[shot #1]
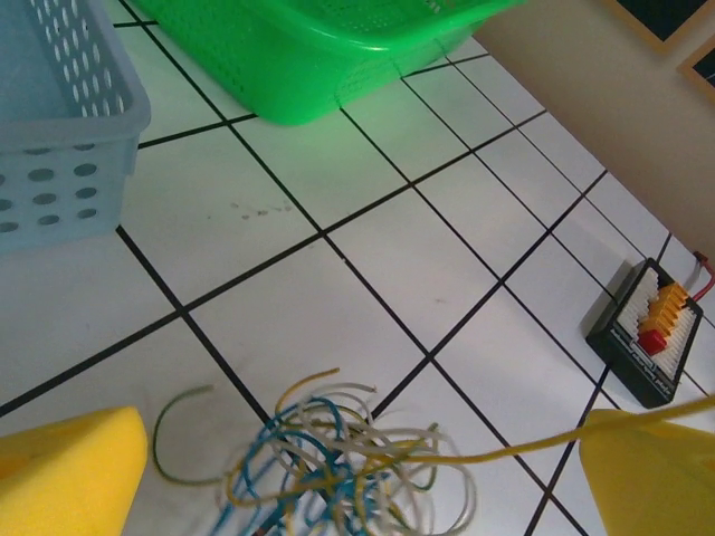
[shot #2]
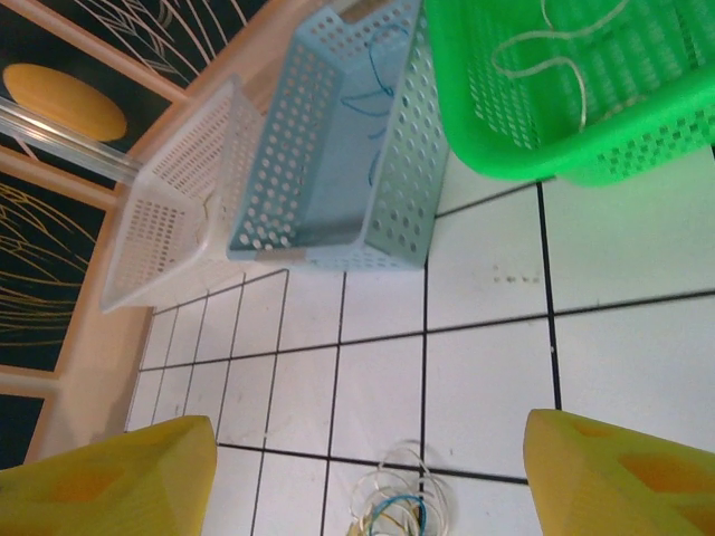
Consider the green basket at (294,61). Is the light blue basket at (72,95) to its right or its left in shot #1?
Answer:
Left.
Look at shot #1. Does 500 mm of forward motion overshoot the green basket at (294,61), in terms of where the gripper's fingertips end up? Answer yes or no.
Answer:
Yes.
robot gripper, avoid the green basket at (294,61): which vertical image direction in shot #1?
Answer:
Down.
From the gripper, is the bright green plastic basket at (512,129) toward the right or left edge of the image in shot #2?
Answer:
Right.
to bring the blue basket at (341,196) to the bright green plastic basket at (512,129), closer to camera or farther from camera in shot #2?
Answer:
Closer.
